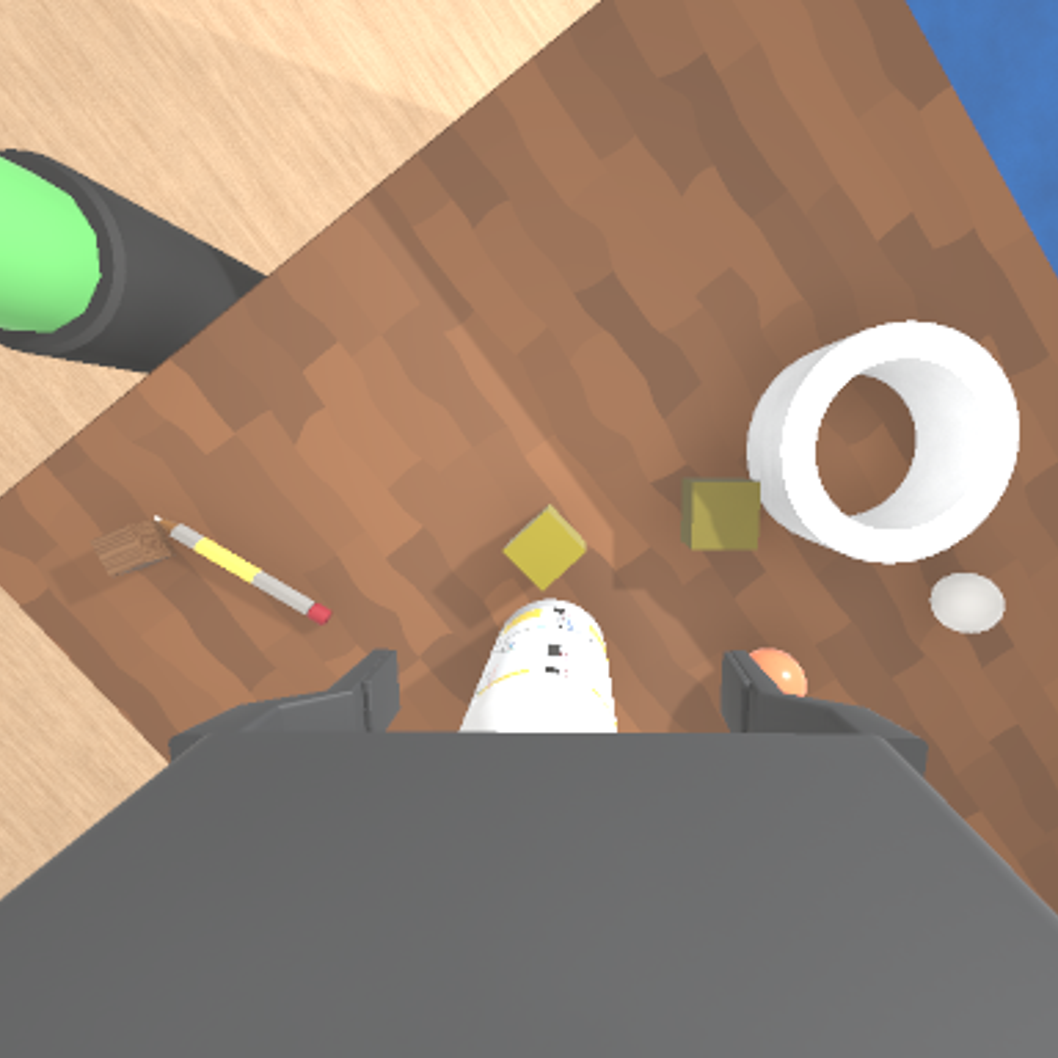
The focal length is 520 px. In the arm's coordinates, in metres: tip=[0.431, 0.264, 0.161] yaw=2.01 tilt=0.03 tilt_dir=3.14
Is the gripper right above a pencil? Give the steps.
Pencil: at (246, 571)
Where the gripper would land: (568, 560)
Gap right in the image ≈ -0.170 m
Gap up in the image ≈ -0.005 m
Image right, in the arm's axes = (cos(yaw), sin(yaw)) = (cos(2.01), sin(2.01)) = (-0.425, 0.905)
Image up, in the arm's axes = (-sin(yaw), cos(yaw)) = (-0.905, -0.425)
Move = gap right * image right + gap up * image up = -0.170 * (-0.425, 0.905) + (-0.005) * (-0.905, -0.425) = (0.077, -0.152) m
New position = tip + move = (0.431, 0.264) + (0.077, -0.152) = (0.508, 0.112) m
Distance to move = sqrt(0.077^2 + (-0.152)^2) = 0.170 m
Lined up (within 0.02 m)? 0.170 >= 0.02, so no
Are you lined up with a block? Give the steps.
Block: at (546, 546)
Where the gripper would land: (568, 560)
Gap right in the image ≈ -0.010 m
Gap up in the image ≈ 0.014 m
Image right, in the arm's axes = (cos(yaw), sin(yaw)) = (cos(2.01), sin(2.01)) = (-0.425, 0.905)
Image up, in the arm's axes = (-sin(yaw), cos(yaw)) = (-0.905, -0.425)
Move = gap right * image right + gap up * image up = -0.010 * (-0.425, 0.905) + 0.014 * (-0.905, -0.425) = (-0.008, -0.015) m
New position = tip + move = (0.431, 0.264) + (-0.008, -0.015) = (0.423, 0.249) m
Distance to move = sqrt((-0.008)^2 + (-0.015)^2) = 0.017 m
Lined up (within 0.02 m)? 0.017 < 0.02, so yes
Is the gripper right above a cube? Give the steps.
Cube: at (133, 546)
Where the gripper would land: (568, 560)
Gap right in the image ≈ -0.219 m
Gap up in the image ≈ 0.010 m
Image right, in the arm's axes = (cos(yaw), sin(yaw)) = (cos(2.01), sin(2.01)) = (-0.425, 0.905)
Image up, in the arm's axes = (-sin(yaw), cos(yaw)) = (-0.905, -0.425)
Move = gap right * image right + gap up * image up = -0.219 * (-0.425, 0.905) + 0.010 * (-0.905, -0.425) = (0.084, -0.202) m
New position = tip + move = (0.431, 0.264) + (0.084, -0.202) = (0.515, 0.062) m
Distance to move = sqrt(0.084^2 + (-0.202)^2) = 0.219 m
Lined up (within 0.02 m)? 0.219 >= 0.02, so no
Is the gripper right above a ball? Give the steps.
Ball: at (968, 602)
Where the gripper would land: (568, 560)
Gap right in the image ≈ 0.203 m
Gap up in the image ≈ -0.013 m
Image right, in the arm's axes = (cos(yaw), sin(yaw)) = (cos(2.01), sin(2.01)) = (-0.425, 0.905)
Image up, in the arm's axes = (-sin(yaw), cos(yaw)) = (-0.905, -0.425)
Move = gap right * image right + gap up * image up = 0.203 * (-0.425, 0.905) + (-0.013) * (-0.905, -0.425) = (-0.075, 0.189) m
New position = tip + move = (0.431, 0.264) + (-0.075, 0.189) = (0.356, 0.453) m
Distance to move = sqrt((-0.075)^2 + 0.189^2) = 0.203 m
Lined up (within 0.02 m)? 0.203 >= 0.02, so no
